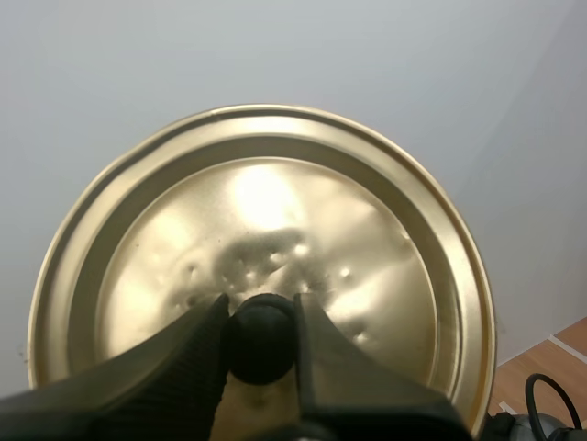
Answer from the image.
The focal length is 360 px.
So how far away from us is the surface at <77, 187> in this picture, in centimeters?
approximately 38.7 cm
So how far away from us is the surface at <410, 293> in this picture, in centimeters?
approximately 14.6 cm
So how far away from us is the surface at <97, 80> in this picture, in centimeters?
approximately 36.7 cm
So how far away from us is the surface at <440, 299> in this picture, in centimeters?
approximately 14.2 cm
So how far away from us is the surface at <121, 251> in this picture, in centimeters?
approximately 14.6 cm
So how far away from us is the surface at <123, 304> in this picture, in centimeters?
approximately 14.4 cm
